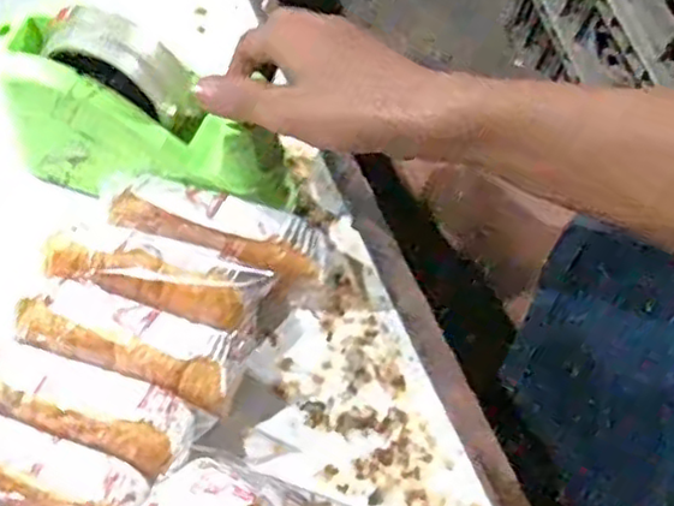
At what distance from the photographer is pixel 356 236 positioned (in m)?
0.53

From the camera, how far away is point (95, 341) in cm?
42.1

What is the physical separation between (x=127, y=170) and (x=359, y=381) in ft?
0.64

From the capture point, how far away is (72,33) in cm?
43.4

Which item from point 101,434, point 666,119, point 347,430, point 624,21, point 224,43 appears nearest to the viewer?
point 666,119

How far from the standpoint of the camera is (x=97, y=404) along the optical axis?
0.40 meters

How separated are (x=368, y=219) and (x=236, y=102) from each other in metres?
0.15

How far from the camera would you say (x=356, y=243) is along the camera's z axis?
20.81 inches

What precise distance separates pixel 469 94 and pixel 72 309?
23.9cm

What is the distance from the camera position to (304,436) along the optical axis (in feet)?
1.54

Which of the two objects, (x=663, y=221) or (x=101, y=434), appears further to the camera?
(x=101, y=434)

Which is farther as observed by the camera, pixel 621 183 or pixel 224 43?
pixel 224 43

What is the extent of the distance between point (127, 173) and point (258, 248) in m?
0.10

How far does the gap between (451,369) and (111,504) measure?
218 mm

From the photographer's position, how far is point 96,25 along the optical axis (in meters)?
0.44

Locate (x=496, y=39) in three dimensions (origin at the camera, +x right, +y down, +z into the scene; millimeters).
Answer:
(199, -273, 1067)

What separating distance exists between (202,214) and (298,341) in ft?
0.34

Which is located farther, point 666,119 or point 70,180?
point 70,180

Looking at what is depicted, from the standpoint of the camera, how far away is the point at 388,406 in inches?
18.97

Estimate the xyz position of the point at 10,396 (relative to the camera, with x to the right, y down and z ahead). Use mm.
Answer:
(-179, 78, 398)

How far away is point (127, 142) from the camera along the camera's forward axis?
464mm

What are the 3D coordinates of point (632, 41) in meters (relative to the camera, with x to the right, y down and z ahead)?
(0.262, -0.189, 0.769)

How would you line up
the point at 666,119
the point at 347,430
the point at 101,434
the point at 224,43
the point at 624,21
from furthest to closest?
the point at 624,21, the point at 224,43, the point at 347,430, the point at 101,434, the point at 666,119
